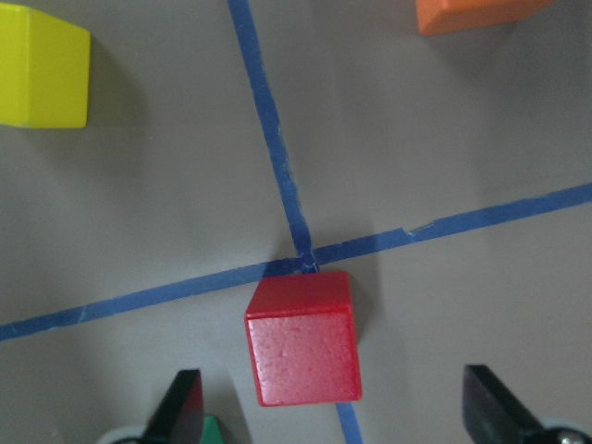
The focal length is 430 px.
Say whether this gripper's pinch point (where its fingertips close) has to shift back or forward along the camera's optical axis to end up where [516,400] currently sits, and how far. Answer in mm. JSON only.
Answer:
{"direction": "back", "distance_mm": 40}

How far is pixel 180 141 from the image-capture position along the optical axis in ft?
0.754

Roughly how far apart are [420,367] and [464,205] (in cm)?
9.6

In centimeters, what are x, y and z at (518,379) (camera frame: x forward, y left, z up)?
(24.3, -12.5, -9.0)

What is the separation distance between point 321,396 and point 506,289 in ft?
0.380

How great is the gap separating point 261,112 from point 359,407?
0.179 m

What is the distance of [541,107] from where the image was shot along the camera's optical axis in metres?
0.213

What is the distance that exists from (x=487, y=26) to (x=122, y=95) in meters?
0.187

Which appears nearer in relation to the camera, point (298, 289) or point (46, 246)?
point (298, 289)

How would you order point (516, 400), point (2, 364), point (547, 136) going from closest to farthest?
1. point (516, 400)
2. point (547, 136)
3. point (2, 364)

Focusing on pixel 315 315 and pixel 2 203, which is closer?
pixel 315 315

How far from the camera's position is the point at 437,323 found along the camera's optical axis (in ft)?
0.788

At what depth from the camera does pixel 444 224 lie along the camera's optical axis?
0.228 meters

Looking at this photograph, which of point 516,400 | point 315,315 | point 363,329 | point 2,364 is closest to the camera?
point 516,400

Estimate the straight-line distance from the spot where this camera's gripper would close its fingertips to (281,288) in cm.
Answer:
7.0

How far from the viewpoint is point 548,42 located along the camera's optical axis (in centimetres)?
20.6

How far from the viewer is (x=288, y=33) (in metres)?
0.214

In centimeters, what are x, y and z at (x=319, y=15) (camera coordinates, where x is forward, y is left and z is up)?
(21.1, -1.1, 10.2)

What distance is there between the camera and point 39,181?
0.241 meters

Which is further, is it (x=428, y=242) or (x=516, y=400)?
(x=428, y=242)

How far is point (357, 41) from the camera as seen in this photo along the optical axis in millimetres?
213

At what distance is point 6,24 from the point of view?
6.75 inches

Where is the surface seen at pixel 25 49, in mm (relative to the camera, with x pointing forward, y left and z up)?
(176, 113, 71)

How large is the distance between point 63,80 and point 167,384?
0.586 ft

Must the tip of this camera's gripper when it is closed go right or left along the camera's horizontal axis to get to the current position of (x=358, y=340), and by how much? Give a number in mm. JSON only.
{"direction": "right", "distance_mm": 23}

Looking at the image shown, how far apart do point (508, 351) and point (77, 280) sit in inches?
9.86

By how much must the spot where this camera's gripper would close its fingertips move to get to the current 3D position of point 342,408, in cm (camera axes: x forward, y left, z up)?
(9.6, -1.5, -5.4)
